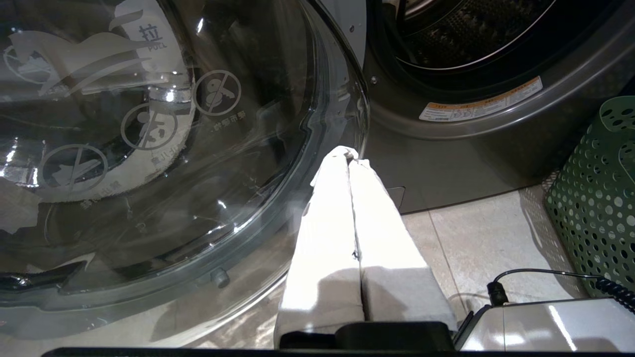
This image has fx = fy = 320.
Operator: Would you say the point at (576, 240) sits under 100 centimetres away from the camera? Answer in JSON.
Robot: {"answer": true}
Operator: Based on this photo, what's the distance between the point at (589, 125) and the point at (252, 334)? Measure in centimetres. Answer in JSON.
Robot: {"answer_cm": 89.4}
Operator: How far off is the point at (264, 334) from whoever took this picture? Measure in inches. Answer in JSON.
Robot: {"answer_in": 29.8}
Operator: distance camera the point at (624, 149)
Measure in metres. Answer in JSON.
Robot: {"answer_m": 0.584}
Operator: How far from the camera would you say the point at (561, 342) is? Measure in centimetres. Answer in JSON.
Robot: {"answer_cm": 46.5}
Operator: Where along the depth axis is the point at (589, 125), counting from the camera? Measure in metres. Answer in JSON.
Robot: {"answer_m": 0.701}
